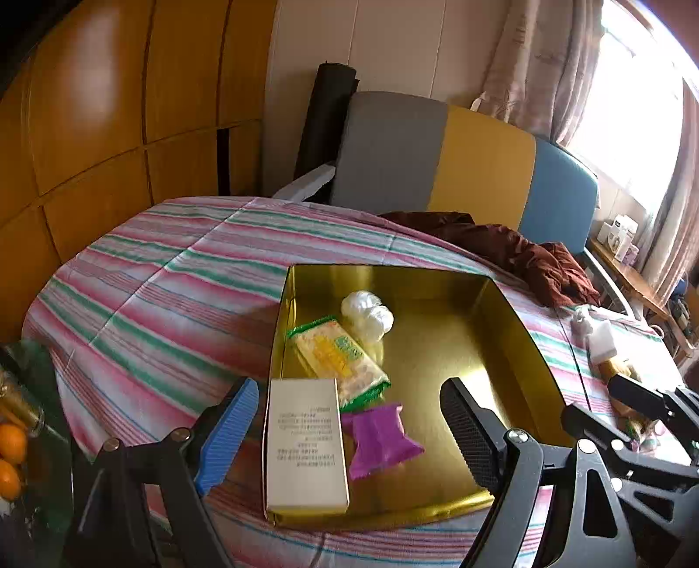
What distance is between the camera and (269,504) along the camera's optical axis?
12.3 cm

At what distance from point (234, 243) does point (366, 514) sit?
0.44 metres

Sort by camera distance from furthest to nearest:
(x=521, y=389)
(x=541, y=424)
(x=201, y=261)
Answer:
(x=201, y=261) > (x=521, y=389) > (x=541, y=424)

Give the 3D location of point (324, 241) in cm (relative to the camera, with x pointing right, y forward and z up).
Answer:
(-4.2, 46.7, 11.4)

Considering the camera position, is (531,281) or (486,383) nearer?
(486,383)

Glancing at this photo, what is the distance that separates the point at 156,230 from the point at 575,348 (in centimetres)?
83.9

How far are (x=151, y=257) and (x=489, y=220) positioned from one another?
42.52 inches

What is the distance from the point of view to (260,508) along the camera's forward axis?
0.16 meters

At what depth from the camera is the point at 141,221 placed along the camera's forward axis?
484 mm

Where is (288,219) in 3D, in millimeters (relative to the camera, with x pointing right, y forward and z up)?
(-123, 521, 176)

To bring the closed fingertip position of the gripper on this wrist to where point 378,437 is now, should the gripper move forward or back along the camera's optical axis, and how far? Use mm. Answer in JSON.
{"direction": "forward", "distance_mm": 55}

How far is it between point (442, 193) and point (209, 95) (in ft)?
3.30

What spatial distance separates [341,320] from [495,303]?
209mm

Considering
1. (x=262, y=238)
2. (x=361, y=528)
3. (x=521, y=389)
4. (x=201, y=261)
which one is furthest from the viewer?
(x=262, y=238)

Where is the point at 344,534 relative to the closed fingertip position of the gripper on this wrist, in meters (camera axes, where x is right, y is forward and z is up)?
(-0.003, 0.022, -0.140)

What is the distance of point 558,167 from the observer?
75.8 centimetres

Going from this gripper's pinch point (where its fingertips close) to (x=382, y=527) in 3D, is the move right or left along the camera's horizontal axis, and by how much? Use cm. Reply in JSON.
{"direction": "right", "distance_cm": 2.5}

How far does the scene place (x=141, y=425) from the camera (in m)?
0.18

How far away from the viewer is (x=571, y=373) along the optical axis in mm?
297

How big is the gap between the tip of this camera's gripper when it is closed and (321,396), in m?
0.07

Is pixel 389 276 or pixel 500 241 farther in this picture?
pixel 500 241

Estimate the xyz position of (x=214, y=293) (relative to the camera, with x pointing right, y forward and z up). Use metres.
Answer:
(-0.183, 0.335, 0.018)

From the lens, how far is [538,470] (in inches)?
2.01

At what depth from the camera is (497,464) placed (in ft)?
0.20

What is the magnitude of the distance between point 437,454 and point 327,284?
230 mm

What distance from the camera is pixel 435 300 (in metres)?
0.38

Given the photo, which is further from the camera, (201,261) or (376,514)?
(201,261)
